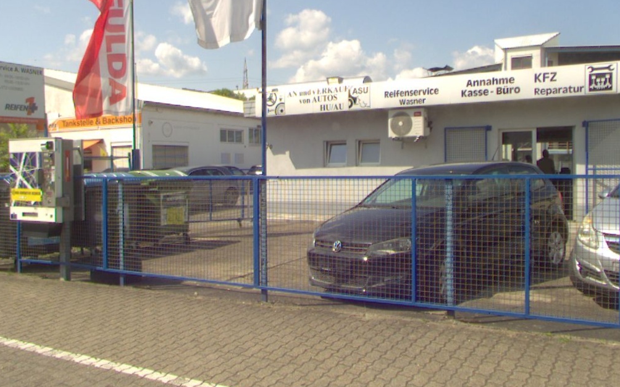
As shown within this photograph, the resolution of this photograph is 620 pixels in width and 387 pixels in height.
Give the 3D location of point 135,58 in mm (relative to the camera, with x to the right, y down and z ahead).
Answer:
(-3773, -2793, 12855)

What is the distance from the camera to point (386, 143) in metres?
15.6

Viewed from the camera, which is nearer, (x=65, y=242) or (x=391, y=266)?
(x=391, y=266)

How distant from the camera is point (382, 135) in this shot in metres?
15.6

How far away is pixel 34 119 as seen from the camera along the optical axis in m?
10.7

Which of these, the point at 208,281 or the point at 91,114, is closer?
the point at 208,281

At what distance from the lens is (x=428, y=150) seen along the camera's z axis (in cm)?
1507

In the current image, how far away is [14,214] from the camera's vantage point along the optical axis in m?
7.79

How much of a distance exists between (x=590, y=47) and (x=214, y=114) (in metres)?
53.9

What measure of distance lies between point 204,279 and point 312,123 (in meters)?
9.38

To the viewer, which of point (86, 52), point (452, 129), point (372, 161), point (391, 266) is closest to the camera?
point (391, 266)

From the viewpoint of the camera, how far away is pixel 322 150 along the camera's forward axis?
16.5m

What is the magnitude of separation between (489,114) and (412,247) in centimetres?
968

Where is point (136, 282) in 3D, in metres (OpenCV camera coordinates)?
(-2.30, 1.13, 7.94)

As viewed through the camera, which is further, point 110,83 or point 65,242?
point 110,83

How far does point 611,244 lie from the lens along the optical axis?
18.3 feet

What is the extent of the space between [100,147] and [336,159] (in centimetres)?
1634

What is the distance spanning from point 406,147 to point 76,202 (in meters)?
9.43

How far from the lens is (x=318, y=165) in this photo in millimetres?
16563

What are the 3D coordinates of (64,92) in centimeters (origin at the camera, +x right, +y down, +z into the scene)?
(-1340, -531, 3242)

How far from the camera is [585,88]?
12.7 meters

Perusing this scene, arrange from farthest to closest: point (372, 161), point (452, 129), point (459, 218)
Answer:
point (372, 161), point (452, 129), point (459, 218)

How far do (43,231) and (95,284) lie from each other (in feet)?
3.32
